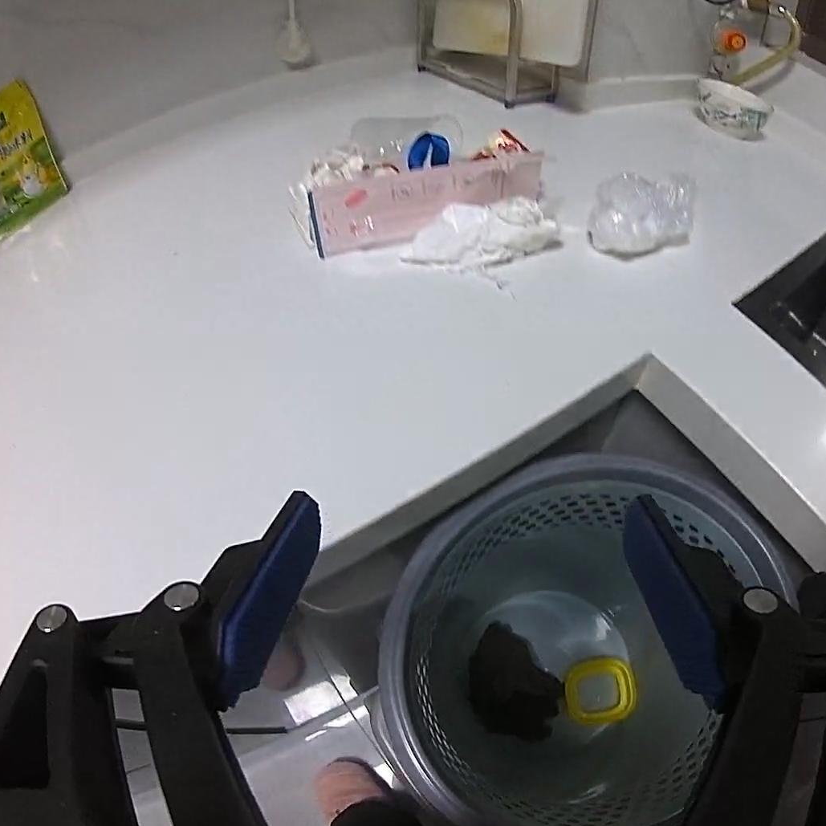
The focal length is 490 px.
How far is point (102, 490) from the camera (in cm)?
20.6
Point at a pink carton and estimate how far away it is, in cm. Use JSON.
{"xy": [380, 208], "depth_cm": 32.4}
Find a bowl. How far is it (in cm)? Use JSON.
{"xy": [728, 106], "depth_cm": 51.4}
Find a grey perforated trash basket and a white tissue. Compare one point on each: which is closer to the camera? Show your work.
Grey perforated trash basket: pixel (532, 552), depth: about 39.5 cm
White tissue: pixel (469, 237), depth: about 32.1 cm
Compare the depths: 32.1 < 39.5
Closer to the camera: white tissue
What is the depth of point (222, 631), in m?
0.065
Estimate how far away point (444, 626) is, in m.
0.369
